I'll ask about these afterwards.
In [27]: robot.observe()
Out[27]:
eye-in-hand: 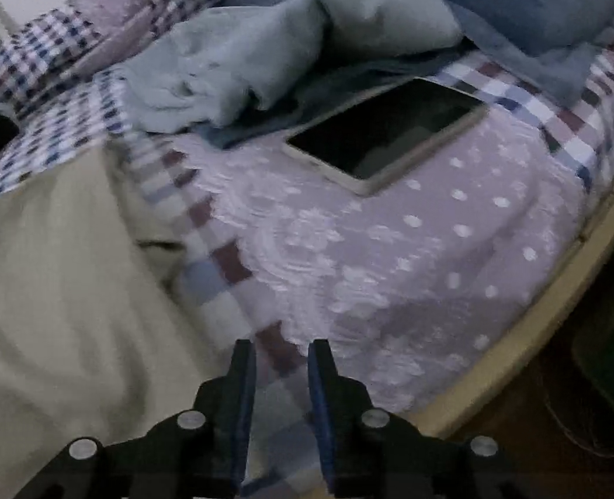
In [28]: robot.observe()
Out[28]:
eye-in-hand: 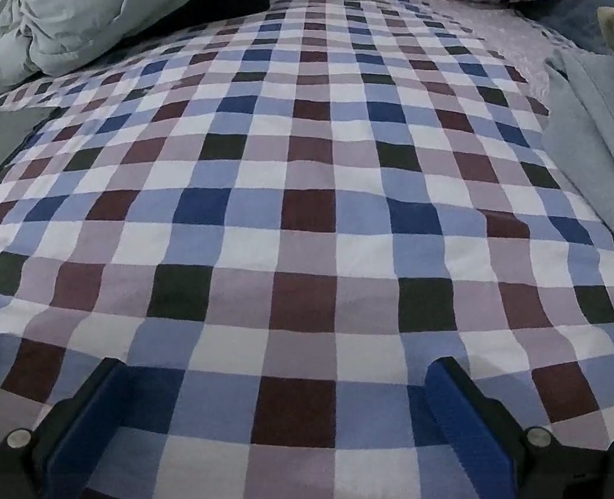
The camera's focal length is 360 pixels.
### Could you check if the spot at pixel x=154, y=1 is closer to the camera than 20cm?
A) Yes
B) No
B)

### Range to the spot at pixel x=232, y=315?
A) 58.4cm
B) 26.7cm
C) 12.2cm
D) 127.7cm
C)

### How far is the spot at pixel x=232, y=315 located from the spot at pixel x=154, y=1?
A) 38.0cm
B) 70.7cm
A)

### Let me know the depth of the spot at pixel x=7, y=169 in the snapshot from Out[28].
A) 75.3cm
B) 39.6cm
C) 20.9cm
C)

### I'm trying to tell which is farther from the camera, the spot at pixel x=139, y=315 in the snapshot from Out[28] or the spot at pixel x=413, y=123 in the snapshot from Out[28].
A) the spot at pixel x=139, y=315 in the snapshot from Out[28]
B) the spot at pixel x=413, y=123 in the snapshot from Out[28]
B)

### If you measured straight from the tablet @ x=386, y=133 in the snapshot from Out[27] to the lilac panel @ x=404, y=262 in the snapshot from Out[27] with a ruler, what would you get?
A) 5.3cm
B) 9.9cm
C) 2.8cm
B)

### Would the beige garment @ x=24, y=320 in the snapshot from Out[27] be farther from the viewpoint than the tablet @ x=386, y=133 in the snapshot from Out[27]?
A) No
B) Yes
A)

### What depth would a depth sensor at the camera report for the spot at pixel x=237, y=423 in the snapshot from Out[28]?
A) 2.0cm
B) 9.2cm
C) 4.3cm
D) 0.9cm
B)

